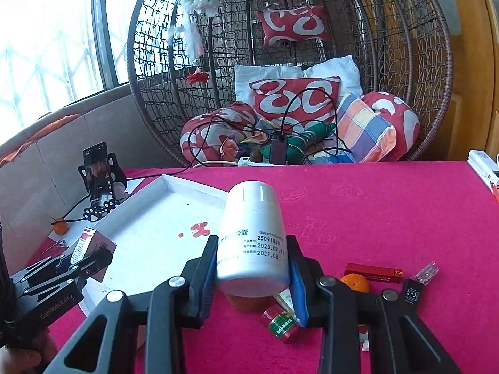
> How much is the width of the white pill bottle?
3.3 cm.
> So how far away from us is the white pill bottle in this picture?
8.7 cm.
